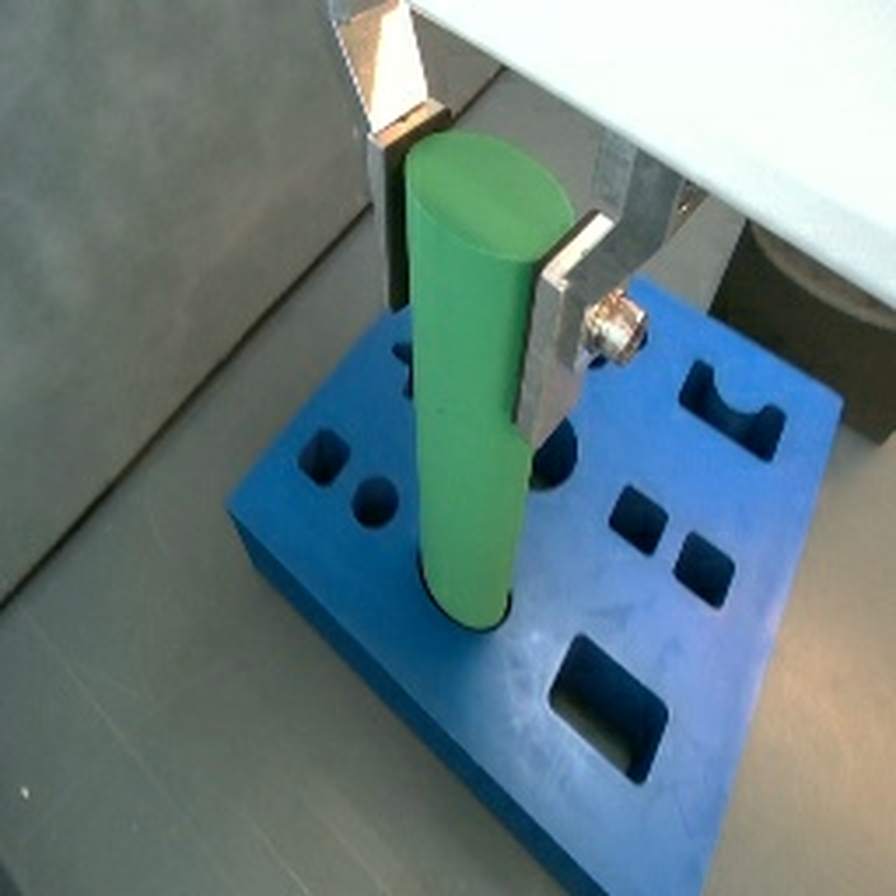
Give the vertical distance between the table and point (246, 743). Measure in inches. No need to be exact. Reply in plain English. It's 0 inches up.
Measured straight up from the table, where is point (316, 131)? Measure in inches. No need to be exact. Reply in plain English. It's 2 inches up.
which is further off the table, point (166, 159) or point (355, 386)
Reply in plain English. Point (166, 159) is higher.
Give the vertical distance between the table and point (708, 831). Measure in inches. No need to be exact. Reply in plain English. It's 2 inches up.
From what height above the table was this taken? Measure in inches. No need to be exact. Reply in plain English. The camera is at 11 inches.
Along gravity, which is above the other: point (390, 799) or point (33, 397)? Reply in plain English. It's point (33, 397).
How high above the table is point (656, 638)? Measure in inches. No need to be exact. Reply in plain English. Its height is 2 inches.
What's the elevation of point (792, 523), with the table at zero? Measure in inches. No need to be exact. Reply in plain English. Its height is 2 inches.
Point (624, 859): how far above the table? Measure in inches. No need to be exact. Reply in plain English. It's 2 inches up.
